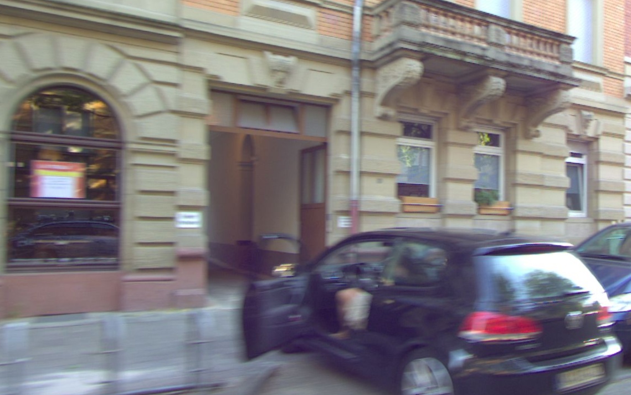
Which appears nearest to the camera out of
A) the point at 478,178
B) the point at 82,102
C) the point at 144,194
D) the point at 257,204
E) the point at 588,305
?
the point at 588,305

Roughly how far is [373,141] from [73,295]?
17.8 feet

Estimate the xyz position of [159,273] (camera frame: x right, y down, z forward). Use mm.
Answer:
(-2340, 1116, 8651)

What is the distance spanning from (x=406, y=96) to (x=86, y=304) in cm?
641

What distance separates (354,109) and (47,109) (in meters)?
4.98

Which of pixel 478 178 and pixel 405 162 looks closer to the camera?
pixel 405 162

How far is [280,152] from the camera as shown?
12534mm

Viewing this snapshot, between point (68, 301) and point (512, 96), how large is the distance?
30.3 feet

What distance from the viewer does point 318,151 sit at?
1074 cm

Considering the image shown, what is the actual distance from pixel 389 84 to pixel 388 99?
14.8 inches

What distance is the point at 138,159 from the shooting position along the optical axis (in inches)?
341

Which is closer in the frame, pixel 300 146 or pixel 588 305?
pixel 588 305

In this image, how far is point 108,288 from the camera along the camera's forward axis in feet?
28.2

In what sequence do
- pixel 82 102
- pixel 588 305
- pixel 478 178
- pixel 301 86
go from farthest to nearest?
pixel 478 178 > pixel 82 102 > pixel 301 86 > pixel 588 305

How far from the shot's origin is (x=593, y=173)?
42.7 ft

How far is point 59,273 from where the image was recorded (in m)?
8.26

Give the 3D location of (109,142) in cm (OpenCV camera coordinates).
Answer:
(-310, -81, 882)

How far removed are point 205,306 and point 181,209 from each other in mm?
1503

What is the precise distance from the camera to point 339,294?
5230 millimetres

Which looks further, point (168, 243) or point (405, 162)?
point (405, 162)

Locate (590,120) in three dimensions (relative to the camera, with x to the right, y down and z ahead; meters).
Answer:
(6.83, -1.85, 12.85)

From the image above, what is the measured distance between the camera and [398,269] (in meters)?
4.92

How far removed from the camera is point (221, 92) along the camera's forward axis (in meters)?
9.55
